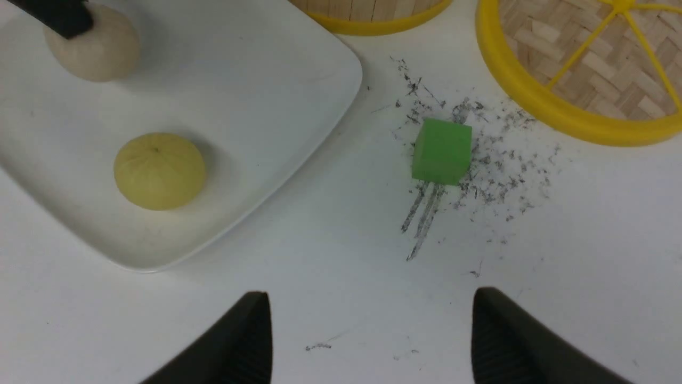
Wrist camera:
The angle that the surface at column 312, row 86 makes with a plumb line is 78 degrees.
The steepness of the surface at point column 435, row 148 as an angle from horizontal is 4 degrees.
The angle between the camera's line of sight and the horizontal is 65 degrees.
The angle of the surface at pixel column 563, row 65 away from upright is 75 degrees.
